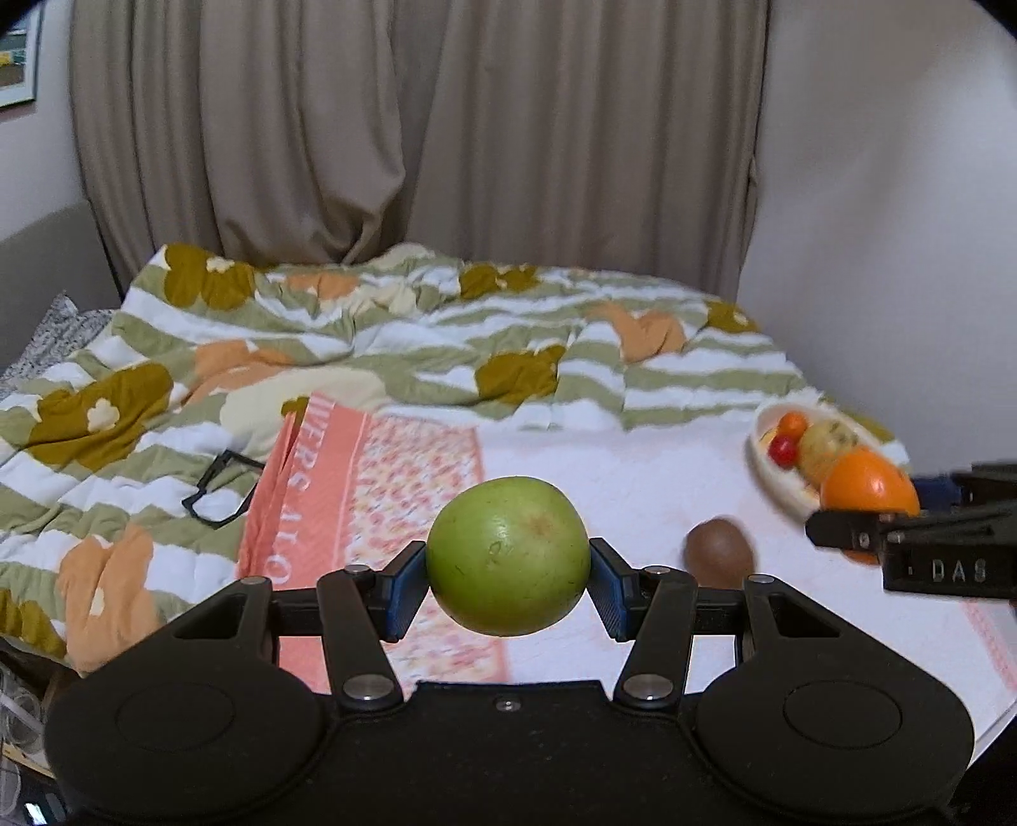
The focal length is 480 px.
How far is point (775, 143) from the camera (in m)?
1.050
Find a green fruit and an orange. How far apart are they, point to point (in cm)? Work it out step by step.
Green fruit: at (510, 546), depth ≈ 12.1 cm
Orange: at (863, 480), depth ≈ 16.7 cm
Gap across the image ≈ 15.7 cm
Depth gap = 16.7 - 12.1 = 4.6 cm
Straight-line distance = √(gap across the image² + depth gap²) = √(15.7² + 4.6²) = 16.4 cm
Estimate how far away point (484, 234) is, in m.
1.393
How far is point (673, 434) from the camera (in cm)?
47.7
